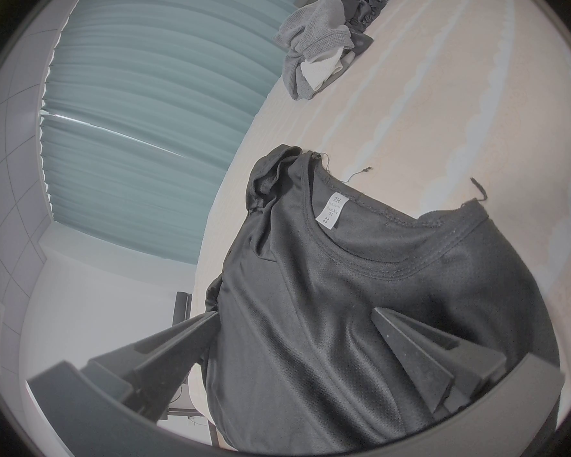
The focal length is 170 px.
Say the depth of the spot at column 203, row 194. 166.8cm
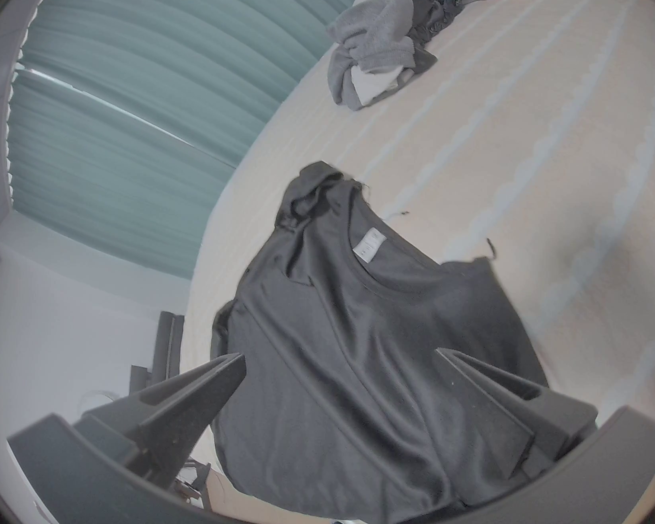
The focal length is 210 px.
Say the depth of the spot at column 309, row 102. 54.6cm
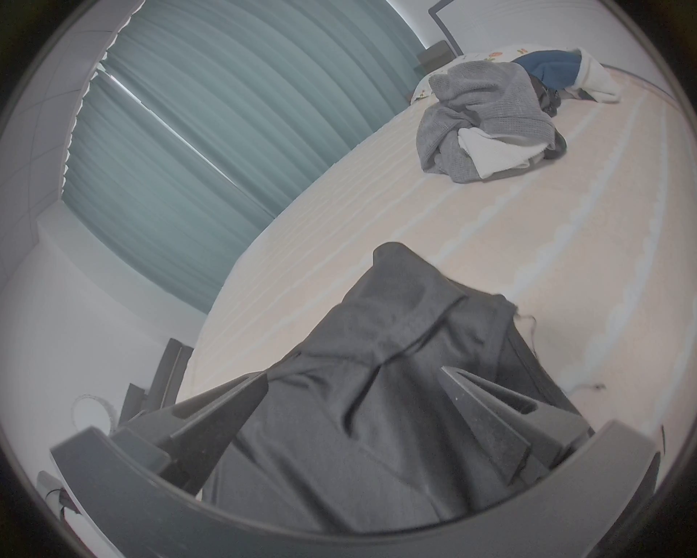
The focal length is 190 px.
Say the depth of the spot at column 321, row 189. 73.2cm
